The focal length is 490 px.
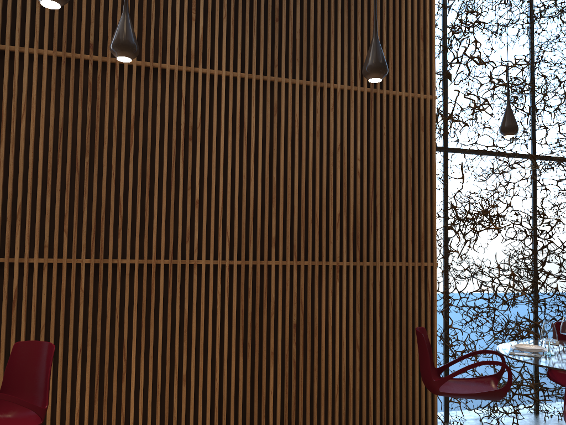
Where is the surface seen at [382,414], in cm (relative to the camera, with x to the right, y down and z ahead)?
(107, 203, 527)

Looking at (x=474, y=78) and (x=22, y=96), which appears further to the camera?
(x=474, y=78)

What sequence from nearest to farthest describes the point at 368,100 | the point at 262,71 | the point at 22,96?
the point at 22,96 < the point at 262,71 < the point at 368,100

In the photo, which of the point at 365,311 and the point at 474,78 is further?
the point at 474,78

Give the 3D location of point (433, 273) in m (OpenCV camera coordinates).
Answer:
(1.70, 0.54, 5.53)

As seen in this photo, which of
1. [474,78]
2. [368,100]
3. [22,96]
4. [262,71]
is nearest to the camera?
[22,96]

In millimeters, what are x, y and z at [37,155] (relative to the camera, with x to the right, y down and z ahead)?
(-2254, -641, 4496)

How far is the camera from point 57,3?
108 inches

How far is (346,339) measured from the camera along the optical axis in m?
5.24

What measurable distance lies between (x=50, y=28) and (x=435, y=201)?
14.2ft

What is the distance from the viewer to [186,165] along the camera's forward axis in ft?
16.0

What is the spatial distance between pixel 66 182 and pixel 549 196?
597 centimetres

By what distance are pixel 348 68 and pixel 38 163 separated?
331cm

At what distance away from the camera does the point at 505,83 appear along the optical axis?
6.03 metres

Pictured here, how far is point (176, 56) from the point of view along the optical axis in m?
4.85

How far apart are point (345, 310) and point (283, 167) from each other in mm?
1647

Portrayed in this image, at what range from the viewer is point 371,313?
5.27 m

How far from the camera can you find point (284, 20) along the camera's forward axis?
17.0ft

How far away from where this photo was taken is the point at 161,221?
4770mm

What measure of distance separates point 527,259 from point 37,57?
19.1 ft

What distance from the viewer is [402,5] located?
18.4ft

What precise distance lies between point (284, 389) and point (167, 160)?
2.59 metres

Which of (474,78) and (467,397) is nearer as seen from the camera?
(467,397)
